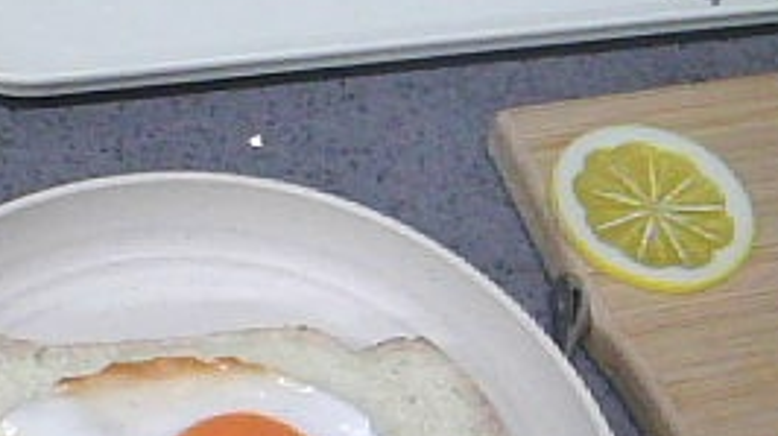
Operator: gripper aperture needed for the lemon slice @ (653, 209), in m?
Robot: 0.056 m
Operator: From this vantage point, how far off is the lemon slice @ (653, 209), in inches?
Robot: 15.7 in
